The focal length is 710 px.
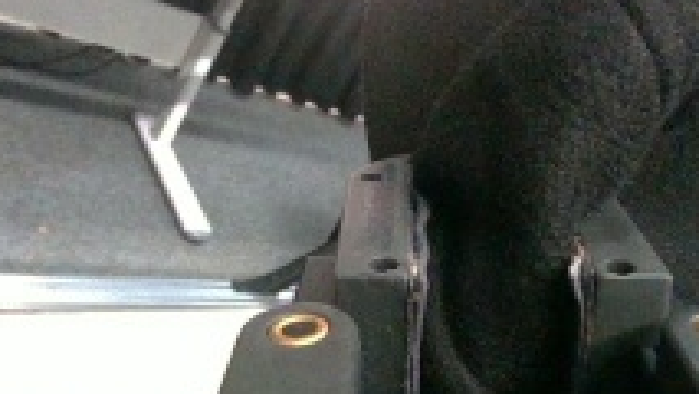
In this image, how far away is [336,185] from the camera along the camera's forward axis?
2309mm

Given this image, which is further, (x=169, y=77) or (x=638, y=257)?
(x=169, y=77)

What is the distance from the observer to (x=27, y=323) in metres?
0.492

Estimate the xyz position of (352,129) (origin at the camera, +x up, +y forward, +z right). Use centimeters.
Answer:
(26.1, 277.9, 1.8)

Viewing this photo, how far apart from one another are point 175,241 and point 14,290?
0.404 metres

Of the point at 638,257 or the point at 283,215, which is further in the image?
the point at 283,215

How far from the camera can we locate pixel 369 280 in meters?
0.079

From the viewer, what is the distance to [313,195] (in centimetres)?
216.7

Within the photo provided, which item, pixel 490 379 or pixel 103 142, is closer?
pixel 490 379

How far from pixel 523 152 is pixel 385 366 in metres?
0.029

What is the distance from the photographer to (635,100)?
80 millimetres

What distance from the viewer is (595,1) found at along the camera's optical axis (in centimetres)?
7.9

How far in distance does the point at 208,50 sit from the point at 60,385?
1.394 metres

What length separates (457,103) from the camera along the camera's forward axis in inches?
3.53

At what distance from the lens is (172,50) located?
69.99 inches

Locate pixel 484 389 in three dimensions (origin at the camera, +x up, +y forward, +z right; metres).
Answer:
(-0.023, 0.084, 0.016)

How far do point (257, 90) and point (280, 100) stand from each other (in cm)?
12.1

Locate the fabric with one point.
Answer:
(697, 50)
